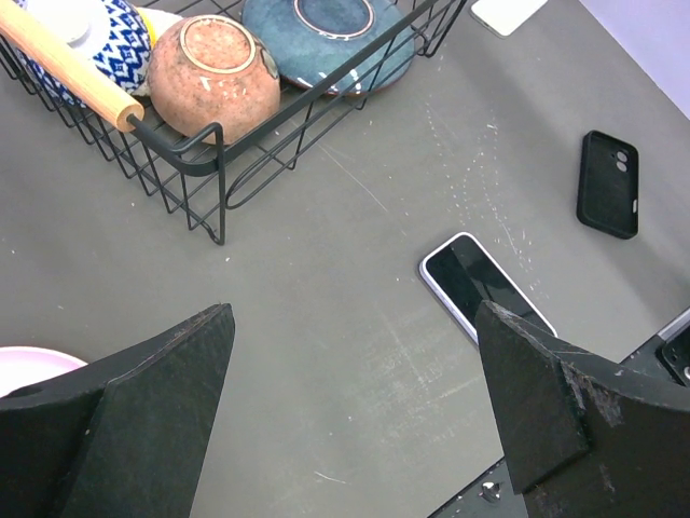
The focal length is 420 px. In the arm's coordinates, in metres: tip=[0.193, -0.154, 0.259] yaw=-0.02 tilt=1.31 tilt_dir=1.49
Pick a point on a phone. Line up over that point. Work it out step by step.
Phone: at (464, 275)
Going straight down, the gripper lands at: (299, 398)
Error right in the image: about 0.162 m
Error up in the image: about 0.124 m
Image right, in the arm's axes = (cos(yaw), sin(yaw)) = (cos(-0.02), sin(-0.02)) = (1.000, -0.020)
Image up, in the arm's axes = (-sin(yaw), cos(yaw)) = (0.020, 1.000)
Move = error right * image right + error up * image up = 0.162 * (1.000, -0.020) + 0.124 * (0.020, 1.000) = (0.164, 0.121) m
New position = tip + move = (0.193, -0.154) + (0.164, 0.121) = (0.357, -0.033) m
Length of the move = sqrt(0.164^2 + 0.121^2) = 0.204 m
Already lined up (within 0.02 m)? 0.204 >= 0.02, so no
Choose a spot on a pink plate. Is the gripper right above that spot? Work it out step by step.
Pink plate: at (25, 366)
Going straight down, the gripper lands at: (299, 398)
Error right in the image: about -0.211 m
Error up in the image: about 0.015 m
Image right, in the arm's axes = (cos(yaw), sin(yaw)) = (cos(-0.02), sin(-0.02)) = (1.000, -0.020)
Image up, in the arm's axes = (-sin(yaw), cos(yaw)) = (0.020, 1.000)
Move = error right * image right + error up * image up = -0.211 * (1.000, -0.020) + 0.015 * (0.020, 1.000) = (-0.211, 0.019) m
New position = tip + move = (0.193, -0.154) + (-0.211, 0.019) = (-0.018, -0.135) m
Length of the move = sqrt((-0.211)^2 + 0.019^2) = 0.212 m
Lined up (within 0.02 m)? 0.212 >= 0.02, so no
